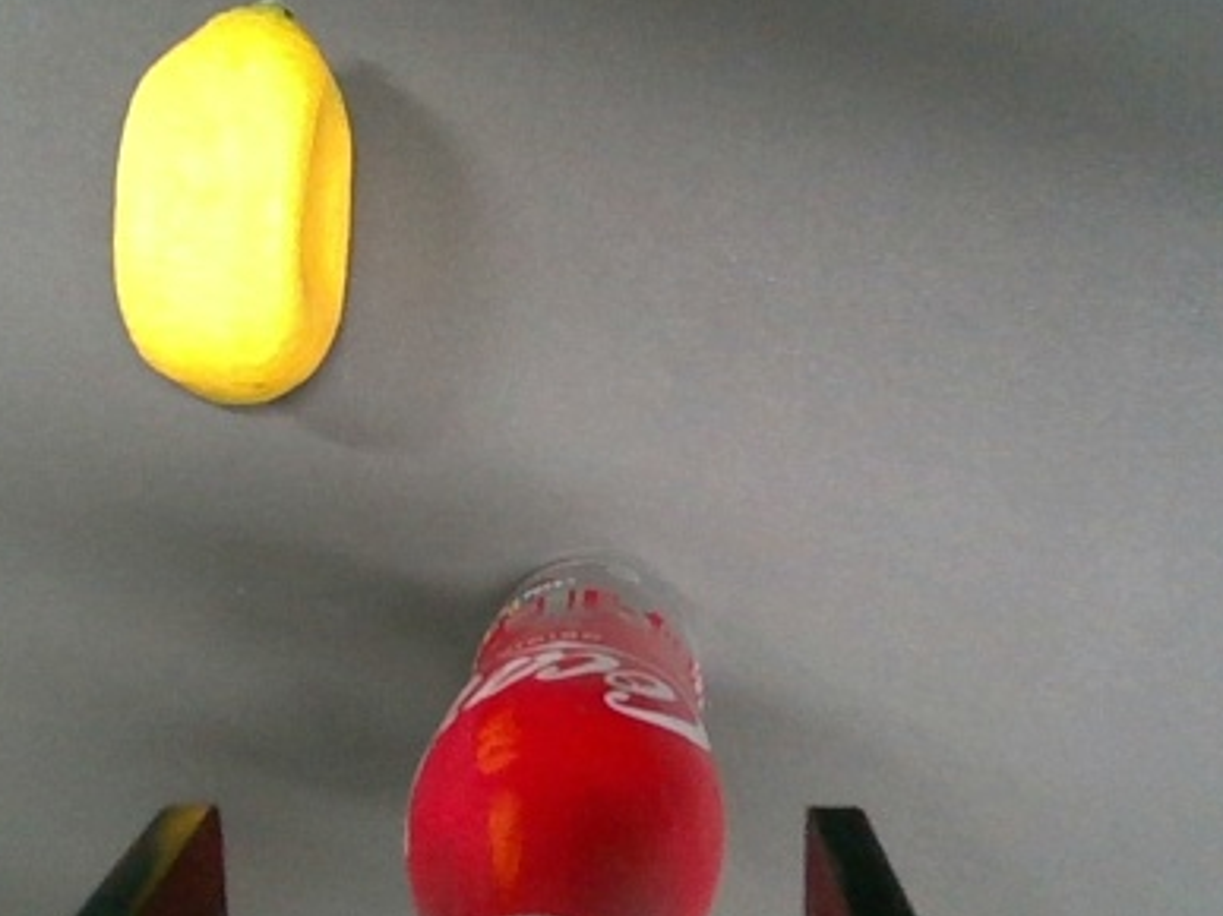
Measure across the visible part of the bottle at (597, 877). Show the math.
Real size ≈ 4.3 cm
Endpoints: (408, 868), (714, 883)
Size in pixels = √((714 - 408)² + (883 - 868)²) = 306 px
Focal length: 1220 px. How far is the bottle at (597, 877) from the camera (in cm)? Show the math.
Distance from the camera = focal length · real size / size in pixels = 1220 · 4.3 / 306 = 17.1 cm
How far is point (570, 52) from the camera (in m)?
0.289
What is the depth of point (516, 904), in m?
0.147
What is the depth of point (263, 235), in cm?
24.4
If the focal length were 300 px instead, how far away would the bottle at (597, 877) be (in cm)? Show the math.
Distance from the camera = focal length · real size / size in pixels = 300 · 4.3 / 306 = 4.2 cm
